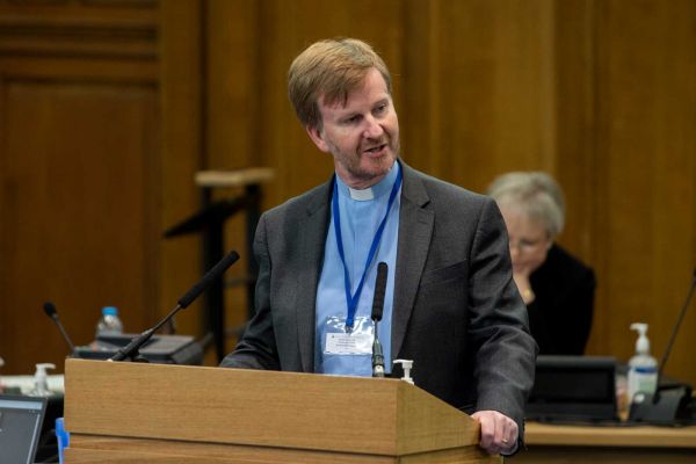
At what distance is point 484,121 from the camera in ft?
46.3

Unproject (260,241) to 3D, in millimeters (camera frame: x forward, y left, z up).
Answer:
(6996, 217, -24)

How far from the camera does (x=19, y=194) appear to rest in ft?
46.4

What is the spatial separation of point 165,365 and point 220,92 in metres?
8.62

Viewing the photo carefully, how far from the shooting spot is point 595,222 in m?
14.1

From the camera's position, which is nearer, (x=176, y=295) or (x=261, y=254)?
(x=261, y=254)

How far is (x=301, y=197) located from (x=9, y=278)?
7.22 m

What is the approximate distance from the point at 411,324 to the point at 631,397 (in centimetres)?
396

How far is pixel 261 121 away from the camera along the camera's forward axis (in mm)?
14094

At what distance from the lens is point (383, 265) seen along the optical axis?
6051 millimetres

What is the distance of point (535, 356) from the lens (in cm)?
641

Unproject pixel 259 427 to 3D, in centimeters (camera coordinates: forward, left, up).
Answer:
(534, 17, -37)

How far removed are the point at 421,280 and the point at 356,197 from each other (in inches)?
17.2

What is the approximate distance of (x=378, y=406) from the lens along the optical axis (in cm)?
515

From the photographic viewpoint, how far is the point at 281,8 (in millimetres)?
13984

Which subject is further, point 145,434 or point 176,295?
point 176,295

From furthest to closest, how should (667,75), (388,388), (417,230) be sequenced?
(667,75)
(417,230)
(388,388)

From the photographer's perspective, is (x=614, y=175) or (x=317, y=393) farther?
(x=614, y=175)

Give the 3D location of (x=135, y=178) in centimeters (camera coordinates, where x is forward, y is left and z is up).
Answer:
(1430, 108, 27)

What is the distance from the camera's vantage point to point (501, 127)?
1409 cm

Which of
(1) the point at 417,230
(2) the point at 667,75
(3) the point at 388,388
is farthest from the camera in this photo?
(2) the point at 667,75

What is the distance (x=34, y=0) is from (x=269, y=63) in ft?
3.96

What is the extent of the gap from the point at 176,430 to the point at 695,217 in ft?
28.9
